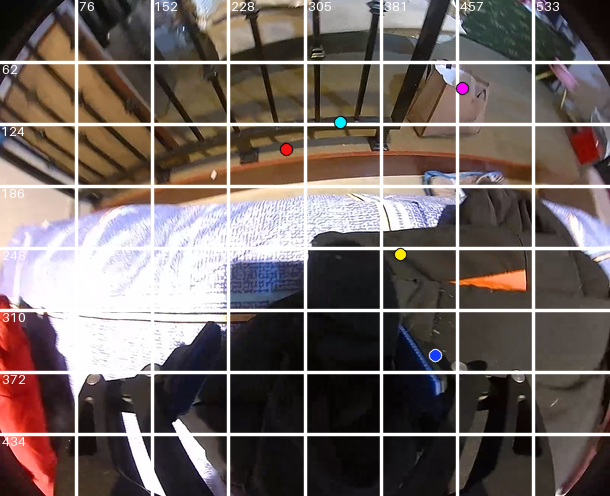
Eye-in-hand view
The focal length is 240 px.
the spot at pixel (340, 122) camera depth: 60.9 cm
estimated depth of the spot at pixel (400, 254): 14.5 cm
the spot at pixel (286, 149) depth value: 71.6 cm
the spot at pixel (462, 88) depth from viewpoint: 49.0 cm
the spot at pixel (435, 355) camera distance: 6.9 cm
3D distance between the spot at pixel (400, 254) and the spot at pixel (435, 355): 8.6 cm
